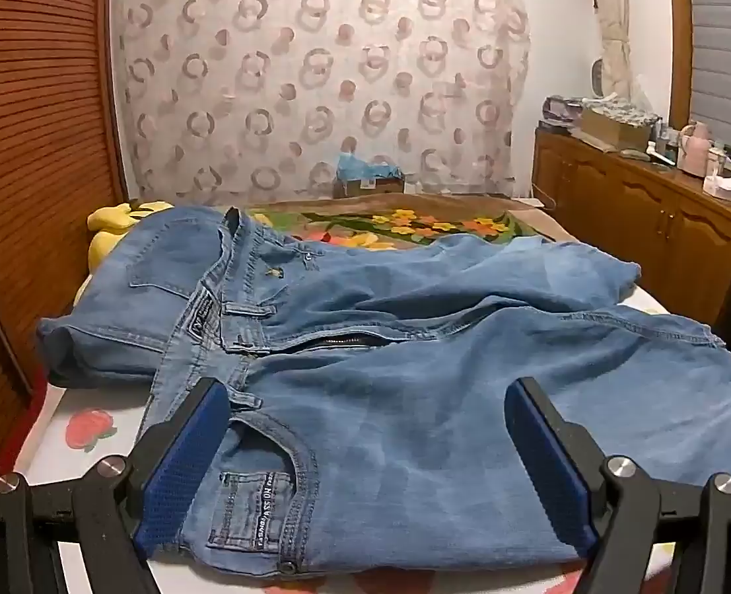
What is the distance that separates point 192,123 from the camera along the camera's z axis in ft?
5.945

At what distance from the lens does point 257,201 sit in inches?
80.73

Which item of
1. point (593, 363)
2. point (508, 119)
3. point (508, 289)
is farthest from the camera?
point (508, 119)

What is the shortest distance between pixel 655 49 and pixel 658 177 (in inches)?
32.40

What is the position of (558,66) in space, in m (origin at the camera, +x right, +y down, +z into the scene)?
(1.069, -1.261, 1.818)

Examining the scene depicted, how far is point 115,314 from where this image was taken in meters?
0.292

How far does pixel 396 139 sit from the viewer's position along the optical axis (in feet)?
6.468

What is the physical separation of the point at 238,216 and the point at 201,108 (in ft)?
5.682

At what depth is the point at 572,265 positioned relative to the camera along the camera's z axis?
0.456 metres

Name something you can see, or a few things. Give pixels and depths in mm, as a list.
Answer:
- jeans (409,377): 283 mm
- bed (66,470): 222 mm

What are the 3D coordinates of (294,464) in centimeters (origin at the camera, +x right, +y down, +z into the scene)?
(-4.2, 10.0, 22.8)

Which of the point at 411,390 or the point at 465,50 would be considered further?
the point at 465,50

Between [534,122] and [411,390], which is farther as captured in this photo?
[534,122]

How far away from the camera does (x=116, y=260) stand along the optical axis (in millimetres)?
381

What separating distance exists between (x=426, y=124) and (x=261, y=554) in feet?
6.762

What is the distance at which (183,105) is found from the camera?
1756 mm

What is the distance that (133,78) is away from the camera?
1.633 m

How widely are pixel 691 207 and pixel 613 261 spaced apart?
1020 mm
